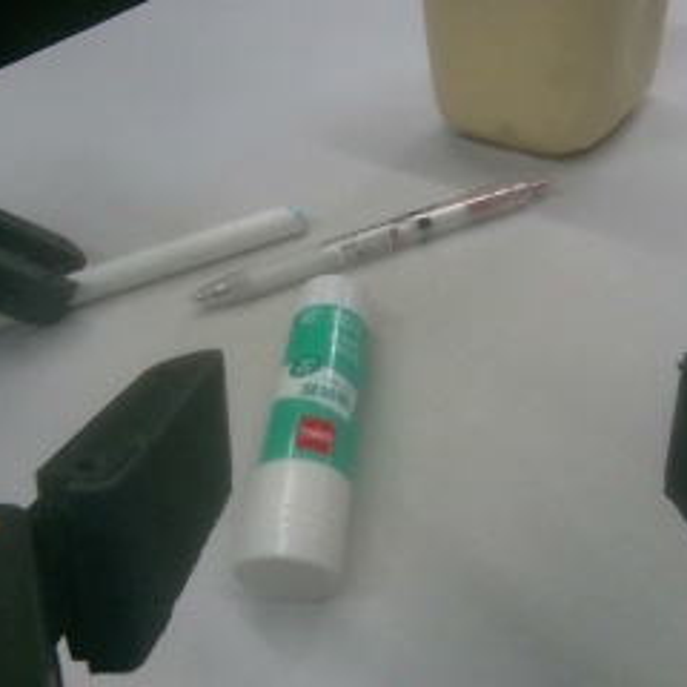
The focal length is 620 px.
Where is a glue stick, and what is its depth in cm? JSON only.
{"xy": [293, 519], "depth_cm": 14.3}
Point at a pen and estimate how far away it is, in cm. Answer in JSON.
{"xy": [490, 201], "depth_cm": 24.4}
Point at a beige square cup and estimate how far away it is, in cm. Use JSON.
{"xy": [542, 64], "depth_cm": 23.6}
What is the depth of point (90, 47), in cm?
45.4
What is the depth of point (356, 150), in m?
0.30
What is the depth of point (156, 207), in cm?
29.2
